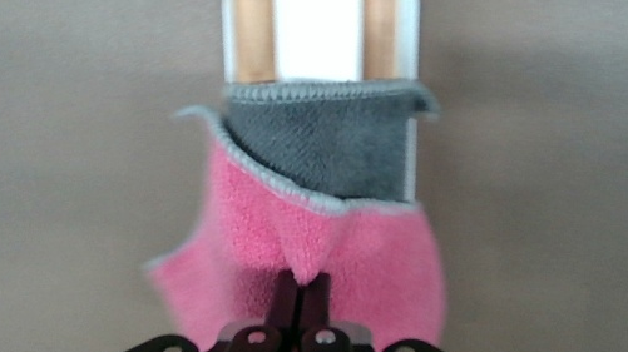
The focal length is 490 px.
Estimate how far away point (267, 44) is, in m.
0.15
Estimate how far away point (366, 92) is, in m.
0.17
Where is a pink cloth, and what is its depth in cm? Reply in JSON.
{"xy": [263, 224], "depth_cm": 16.1}
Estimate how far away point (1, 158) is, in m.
0.29
